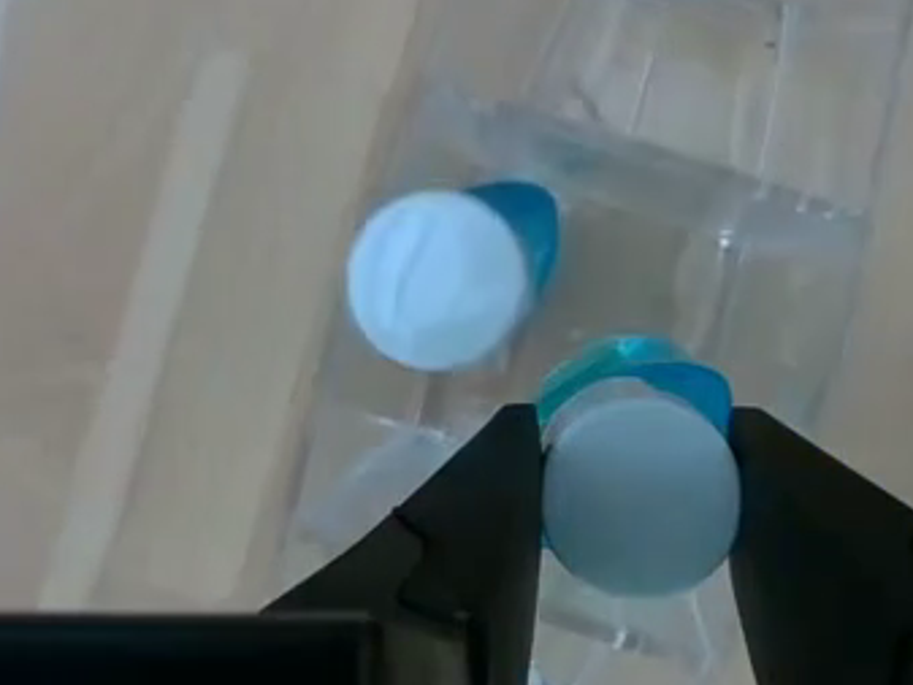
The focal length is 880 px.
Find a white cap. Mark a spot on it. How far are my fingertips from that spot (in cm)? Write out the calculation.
Where the fingertips would meet: pixel (628, 446), depth ≈ 11.0 cm
White cap: pixel (434, 261), depth ≈ 10.6 cm
Forward = object depth - fingertip depth = 10.6 - 11.0 = -0.4 cm
Right of the fingertips ≈ -2.4 cm
Down from the fingertips ≈ -2.3 cm
Straight-line distance = sqrt(forward^2 + right^2 + down^2) = sqrt((-0.4)^2 + (-2.4)^2 + (-2.3)^2) = 3.3 cm
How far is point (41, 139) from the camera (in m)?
0.207
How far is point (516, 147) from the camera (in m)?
0.202
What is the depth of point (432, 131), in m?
0.203
